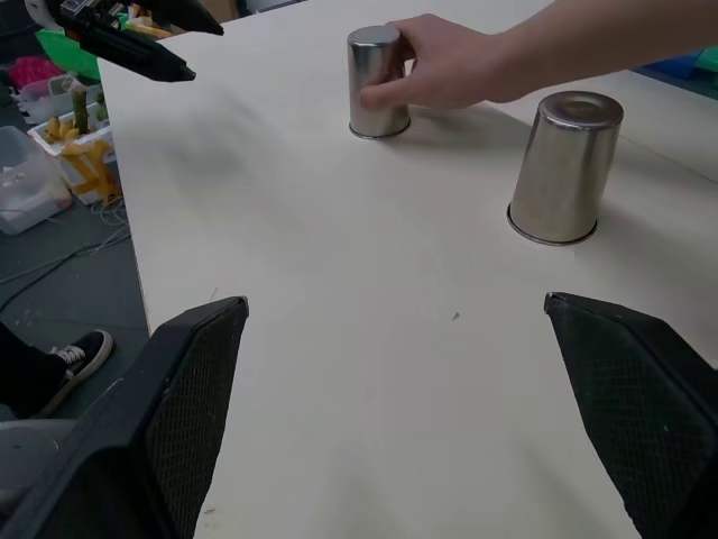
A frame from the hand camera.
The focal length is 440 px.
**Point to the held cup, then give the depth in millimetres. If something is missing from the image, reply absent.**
(376, 78), 390 millimetres

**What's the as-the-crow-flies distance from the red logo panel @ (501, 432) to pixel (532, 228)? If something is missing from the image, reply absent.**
absent

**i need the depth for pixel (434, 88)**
Approximately 358 millimetres.

